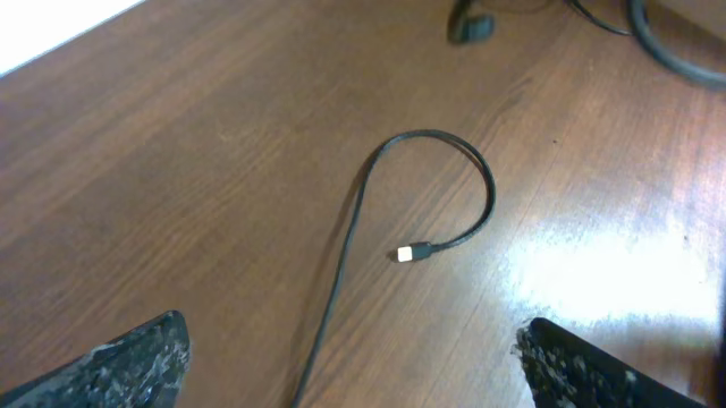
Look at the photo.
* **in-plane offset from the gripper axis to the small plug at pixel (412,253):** Right by 4.6 centimetres, then down by 12.1 centimetres.
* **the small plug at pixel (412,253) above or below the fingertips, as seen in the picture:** Above.
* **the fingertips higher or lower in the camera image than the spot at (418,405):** Higher.
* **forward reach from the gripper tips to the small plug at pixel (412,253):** 22.0 centimetres.
